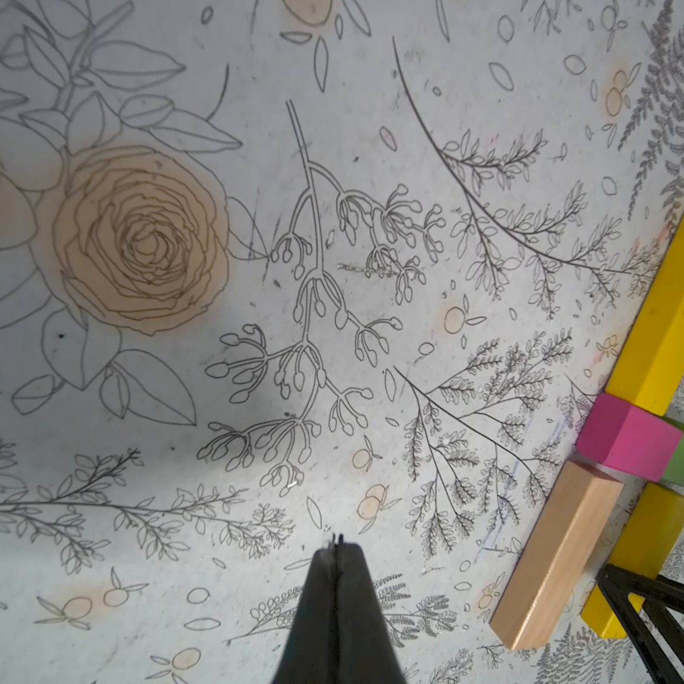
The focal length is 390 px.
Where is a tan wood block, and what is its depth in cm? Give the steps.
Location: (553, 562)
Edge pixels: (511, 650), (596, 469)
Size in pixels = √((596 − 511)² + (650 − 469)²) = 200 px
True size ≈ 9.8 cm
Distance from the camera = focal length × true size / size in pixels = 390 × 9.8 / 200 = 19.1 cm
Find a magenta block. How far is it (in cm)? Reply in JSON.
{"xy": [627, 438], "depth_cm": 18.3}
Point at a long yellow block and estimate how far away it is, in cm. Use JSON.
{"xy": [678, 308], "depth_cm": 17.1}
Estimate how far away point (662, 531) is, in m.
0.232
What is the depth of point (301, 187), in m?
0.100
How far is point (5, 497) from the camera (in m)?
0.091
